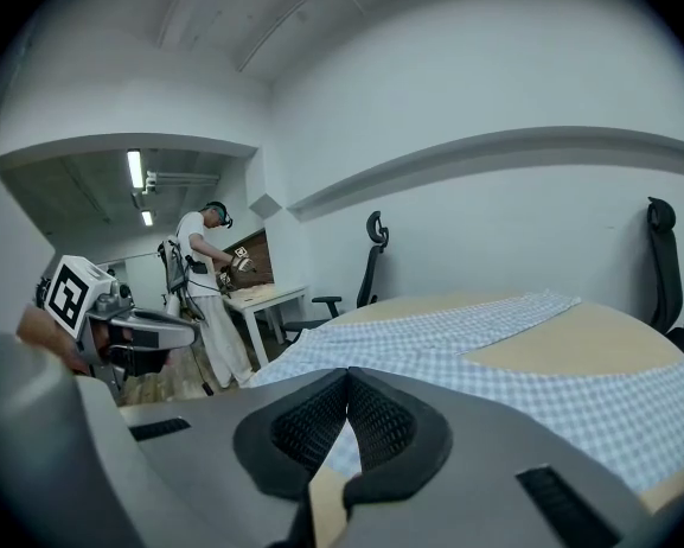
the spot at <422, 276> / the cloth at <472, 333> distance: 77 cm.
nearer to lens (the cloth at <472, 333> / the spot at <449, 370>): The spot at <449, 370>.
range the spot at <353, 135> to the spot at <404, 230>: 74 cm.
